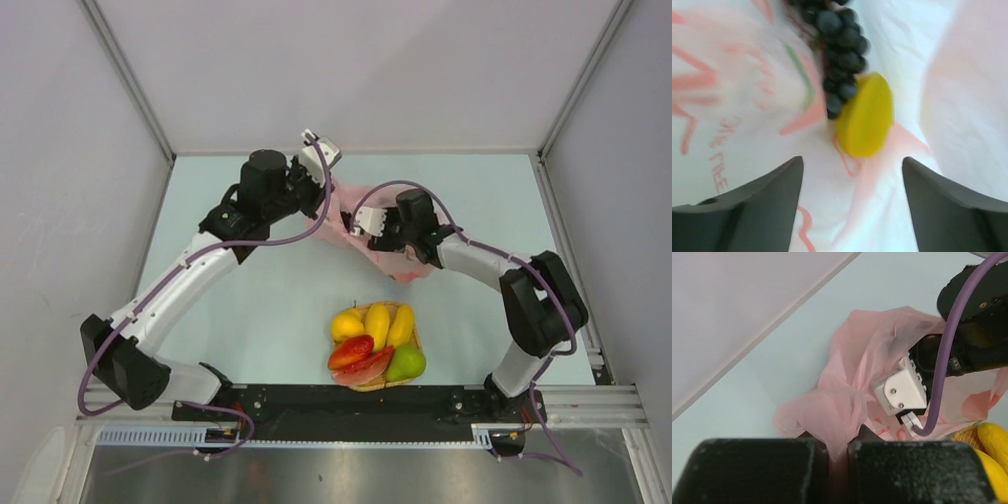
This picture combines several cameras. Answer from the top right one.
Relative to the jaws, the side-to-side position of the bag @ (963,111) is 0.222 meters right.
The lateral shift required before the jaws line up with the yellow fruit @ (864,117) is 0.013 meters right.
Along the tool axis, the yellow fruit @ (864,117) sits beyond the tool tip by 0.077 meters.
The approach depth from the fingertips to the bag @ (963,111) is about 0.233 meters.
